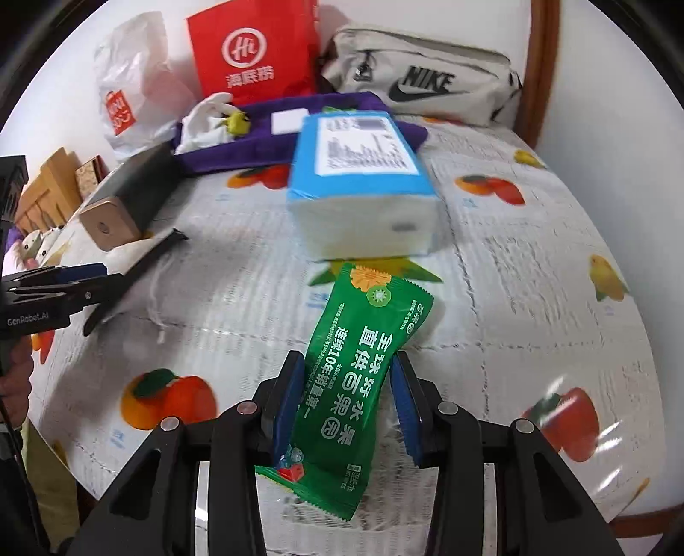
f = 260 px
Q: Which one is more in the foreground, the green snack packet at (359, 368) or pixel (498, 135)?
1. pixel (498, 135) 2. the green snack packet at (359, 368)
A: 2.
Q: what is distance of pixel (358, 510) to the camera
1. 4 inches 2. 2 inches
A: 1.
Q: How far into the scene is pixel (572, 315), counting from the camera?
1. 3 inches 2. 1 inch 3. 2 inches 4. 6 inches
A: 4.
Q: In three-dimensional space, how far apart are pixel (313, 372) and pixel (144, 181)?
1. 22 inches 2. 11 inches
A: 2.
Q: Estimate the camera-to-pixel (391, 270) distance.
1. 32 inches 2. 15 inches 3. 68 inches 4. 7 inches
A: 4.
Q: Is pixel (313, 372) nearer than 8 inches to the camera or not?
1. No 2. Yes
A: 2.
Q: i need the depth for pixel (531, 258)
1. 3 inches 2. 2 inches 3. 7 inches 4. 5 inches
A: 3.
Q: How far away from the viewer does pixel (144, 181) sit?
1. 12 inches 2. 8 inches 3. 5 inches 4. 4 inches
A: 2.
